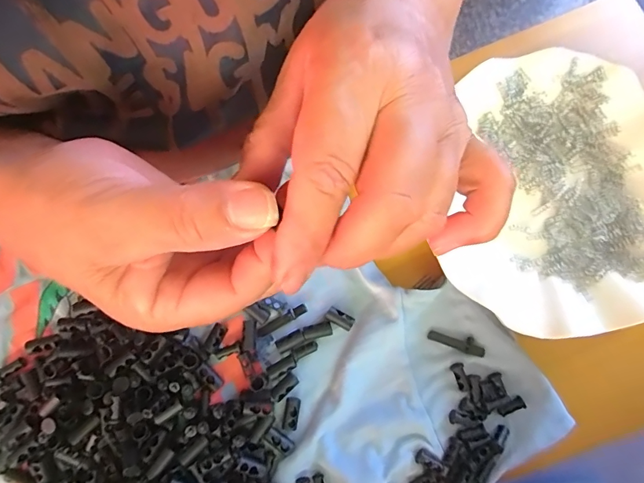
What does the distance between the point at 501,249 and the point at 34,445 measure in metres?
0.305

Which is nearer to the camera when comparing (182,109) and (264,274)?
(264,274)

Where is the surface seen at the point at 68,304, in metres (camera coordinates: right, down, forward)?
(-0.162, 0.041, 0.265)

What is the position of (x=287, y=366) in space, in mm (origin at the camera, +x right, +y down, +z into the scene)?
(-21, 77, 253)

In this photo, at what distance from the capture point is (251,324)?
0.258 meters

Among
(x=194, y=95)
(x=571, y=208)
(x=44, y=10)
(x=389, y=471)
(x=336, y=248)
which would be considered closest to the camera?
(x=336, y=248)

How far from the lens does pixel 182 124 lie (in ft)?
0.671

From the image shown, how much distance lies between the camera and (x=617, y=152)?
11.04 inches

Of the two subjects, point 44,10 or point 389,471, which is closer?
point 44,10

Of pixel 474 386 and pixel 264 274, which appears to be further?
pixel 474 386

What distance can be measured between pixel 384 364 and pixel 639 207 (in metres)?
0.197

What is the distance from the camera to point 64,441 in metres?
0.235

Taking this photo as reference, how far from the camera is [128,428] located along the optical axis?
0.241m

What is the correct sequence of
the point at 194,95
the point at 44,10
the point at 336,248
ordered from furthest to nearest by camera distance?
the point at 194,95, the point at 44,10, the point at 336,248

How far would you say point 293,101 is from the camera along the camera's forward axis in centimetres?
15.8

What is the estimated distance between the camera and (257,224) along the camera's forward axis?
0.459 ft

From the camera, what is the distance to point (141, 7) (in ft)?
0.574

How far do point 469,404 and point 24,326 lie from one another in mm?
282

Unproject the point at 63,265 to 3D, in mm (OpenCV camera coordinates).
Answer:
(-92, 9, 148)

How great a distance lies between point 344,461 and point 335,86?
0.214m

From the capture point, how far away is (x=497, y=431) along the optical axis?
25.4cm

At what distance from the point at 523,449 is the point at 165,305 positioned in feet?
0.751

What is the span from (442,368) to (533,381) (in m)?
0.055
